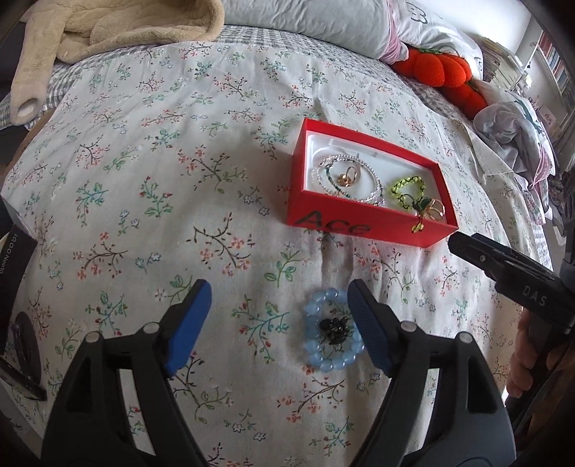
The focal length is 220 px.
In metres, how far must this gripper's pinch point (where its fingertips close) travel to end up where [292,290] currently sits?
0.056

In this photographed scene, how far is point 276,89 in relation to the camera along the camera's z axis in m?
0.320

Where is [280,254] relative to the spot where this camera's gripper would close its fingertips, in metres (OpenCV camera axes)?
(0.003, -0.010, 0.063)

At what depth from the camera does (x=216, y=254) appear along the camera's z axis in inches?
6.96

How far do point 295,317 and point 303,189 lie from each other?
0.339 feet

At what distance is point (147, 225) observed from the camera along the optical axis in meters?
0.174

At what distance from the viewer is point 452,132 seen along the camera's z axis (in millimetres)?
398

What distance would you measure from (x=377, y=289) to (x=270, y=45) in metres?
0.459

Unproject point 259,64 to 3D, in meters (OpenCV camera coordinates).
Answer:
(-0.032, -0.285, 0.313)

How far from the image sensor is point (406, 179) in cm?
21.2

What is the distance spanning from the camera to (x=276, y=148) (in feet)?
0.794

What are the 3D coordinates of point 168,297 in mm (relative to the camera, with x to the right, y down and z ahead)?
(-87, 56, 154)

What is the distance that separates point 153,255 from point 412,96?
58.4 cm

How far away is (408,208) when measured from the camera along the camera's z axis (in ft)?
0.622

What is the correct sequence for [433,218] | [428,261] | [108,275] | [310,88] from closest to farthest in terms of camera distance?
[108,275] → [433,218] → [428,261] → [310,88]

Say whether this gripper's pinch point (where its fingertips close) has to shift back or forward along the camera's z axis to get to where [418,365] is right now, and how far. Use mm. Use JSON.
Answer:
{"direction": "back", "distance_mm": 80}

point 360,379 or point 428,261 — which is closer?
point 360,379

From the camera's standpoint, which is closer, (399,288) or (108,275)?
(108,275)

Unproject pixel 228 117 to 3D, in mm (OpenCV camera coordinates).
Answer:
(-67, -149, 270)

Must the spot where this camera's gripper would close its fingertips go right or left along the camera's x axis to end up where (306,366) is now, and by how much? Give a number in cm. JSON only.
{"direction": "right", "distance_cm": 2.4}

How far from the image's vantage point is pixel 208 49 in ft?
0.957

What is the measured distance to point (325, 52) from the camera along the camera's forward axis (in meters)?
0.416

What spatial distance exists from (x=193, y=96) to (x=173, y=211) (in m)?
0.222

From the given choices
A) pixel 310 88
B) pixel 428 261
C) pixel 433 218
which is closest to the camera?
pixel 433 218

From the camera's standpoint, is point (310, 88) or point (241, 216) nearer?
point (241, 216)

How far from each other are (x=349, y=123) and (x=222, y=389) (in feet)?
1.237

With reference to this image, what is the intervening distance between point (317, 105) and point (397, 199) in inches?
8.72
